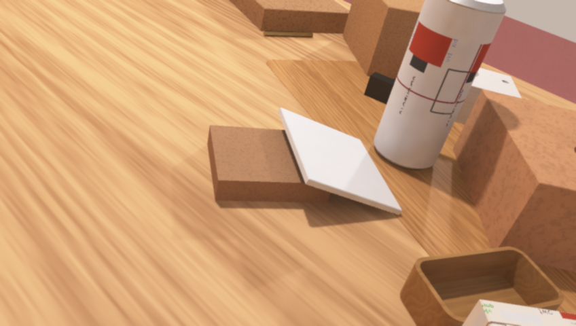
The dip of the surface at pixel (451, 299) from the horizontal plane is 0°.
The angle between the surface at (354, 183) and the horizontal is 18°.
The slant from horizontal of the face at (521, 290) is 89°.
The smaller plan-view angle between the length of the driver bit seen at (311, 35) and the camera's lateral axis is 26°.
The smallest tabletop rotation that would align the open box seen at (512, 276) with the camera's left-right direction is 19°.
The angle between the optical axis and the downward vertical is 56°.
